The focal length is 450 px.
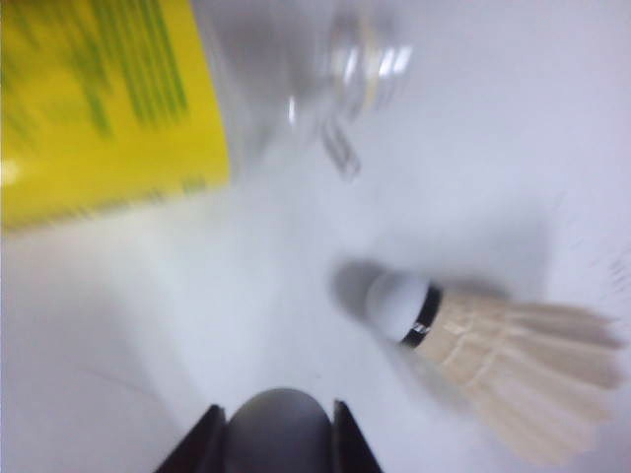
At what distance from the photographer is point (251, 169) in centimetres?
17.4

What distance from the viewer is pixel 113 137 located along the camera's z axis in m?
0.11

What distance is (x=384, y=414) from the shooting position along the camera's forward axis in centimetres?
18.6

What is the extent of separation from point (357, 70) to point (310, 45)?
47 millimetres

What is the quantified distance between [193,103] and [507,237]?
0.501ft

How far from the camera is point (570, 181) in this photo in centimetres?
21.6

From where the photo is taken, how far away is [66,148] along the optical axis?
10.7 cm

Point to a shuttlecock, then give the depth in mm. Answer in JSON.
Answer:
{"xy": [493, 345], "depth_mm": 161}

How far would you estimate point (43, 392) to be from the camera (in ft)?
0.50

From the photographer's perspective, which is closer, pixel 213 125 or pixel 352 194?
pixel 213 125

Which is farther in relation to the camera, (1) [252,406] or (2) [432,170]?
(2) [432,170]

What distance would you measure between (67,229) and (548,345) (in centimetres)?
17.3

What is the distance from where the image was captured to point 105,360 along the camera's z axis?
158 mm

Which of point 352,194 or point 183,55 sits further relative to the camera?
point 352,194

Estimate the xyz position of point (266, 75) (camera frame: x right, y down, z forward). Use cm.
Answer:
(-2.2, -6.4, 17.6)

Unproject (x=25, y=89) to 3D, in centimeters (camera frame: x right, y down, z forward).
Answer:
(-6.8, -3.4, 10.2)

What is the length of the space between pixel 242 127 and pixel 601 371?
0.505ft

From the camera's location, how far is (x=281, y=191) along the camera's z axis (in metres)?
0.18
